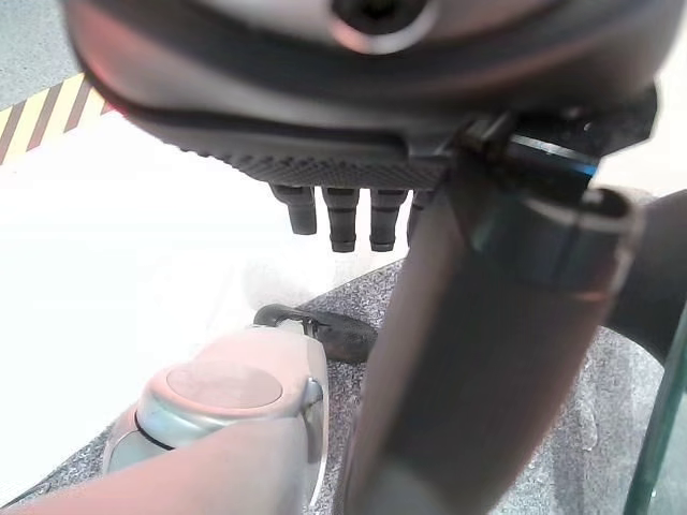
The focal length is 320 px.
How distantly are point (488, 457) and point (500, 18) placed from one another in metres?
0.082

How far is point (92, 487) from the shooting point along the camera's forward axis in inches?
3.35

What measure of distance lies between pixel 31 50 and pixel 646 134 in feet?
2.909

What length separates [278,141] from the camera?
63 millimetres

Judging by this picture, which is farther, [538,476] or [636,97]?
[538,476]

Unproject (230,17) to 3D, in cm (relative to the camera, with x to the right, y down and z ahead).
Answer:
(-1.8, -3.5, 4.5)

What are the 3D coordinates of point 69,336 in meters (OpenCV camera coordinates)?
(-0.455, 0.101, 0.510)

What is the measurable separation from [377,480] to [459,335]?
0.181ft

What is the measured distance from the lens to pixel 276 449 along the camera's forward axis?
15.4 cm

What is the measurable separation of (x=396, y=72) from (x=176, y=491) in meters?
0.124

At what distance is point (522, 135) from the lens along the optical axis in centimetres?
6.0

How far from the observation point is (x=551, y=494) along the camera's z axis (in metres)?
0.585

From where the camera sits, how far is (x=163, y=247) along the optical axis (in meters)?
0.535

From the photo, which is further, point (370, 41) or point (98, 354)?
point (98, 354)

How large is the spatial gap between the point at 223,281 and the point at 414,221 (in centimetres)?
47.4

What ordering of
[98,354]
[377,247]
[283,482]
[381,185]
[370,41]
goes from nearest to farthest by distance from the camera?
[370,41], [381,185], [283,482], [377,247], [98,354]

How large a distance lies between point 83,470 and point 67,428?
2.69 inches

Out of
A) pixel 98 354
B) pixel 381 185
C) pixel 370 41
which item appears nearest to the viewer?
pixel 370 41

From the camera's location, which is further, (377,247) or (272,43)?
(377,247)

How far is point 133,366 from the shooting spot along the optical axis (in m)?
0.516

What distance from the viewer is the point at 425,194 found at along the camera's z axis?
0.122 metres

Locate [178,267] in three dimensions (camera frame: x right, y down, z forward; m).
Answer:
(-0.297, -0.006, 0.535)

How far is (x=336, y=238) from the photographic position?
204 mm
